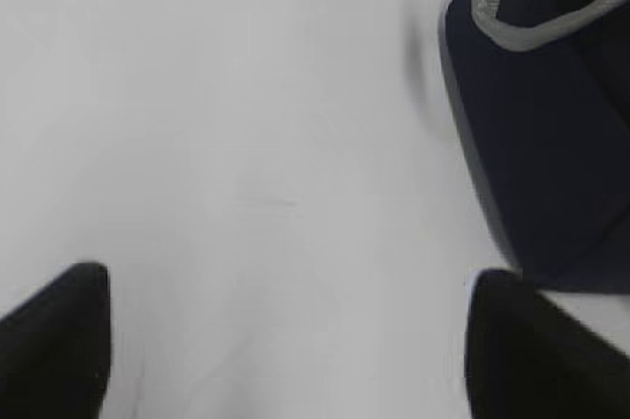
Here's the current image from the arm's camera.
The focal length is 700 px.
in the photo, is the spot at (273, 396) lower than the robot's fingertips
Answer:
yes
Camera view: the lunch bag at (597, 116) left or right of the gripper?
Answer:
right
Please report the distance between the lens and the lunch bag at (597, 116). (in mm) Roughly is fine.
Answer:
339
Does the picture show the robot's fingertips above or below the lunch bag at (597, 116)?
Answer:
below
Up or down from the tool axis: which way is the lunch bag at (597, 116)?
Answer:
down
